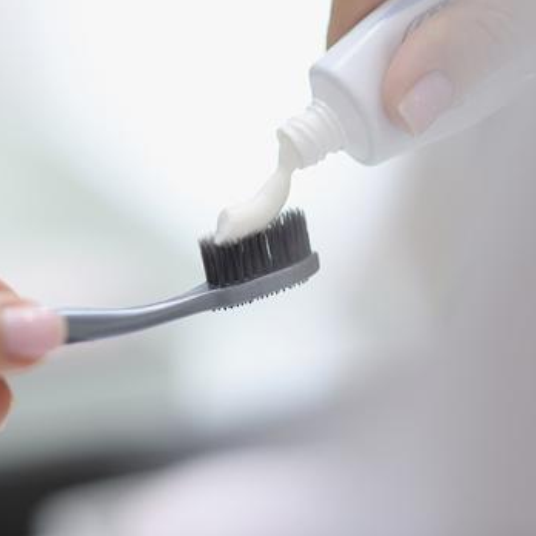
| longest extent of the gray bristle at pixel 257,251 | 27 mm |
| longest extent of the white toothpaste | 29 mm |
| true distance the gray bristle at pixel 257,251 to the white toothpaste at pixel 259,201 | 13 mm |
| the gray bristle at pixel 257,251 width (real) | 10 mm |
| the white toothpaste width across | 8 mm |
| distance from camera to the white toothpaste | 496 mm |
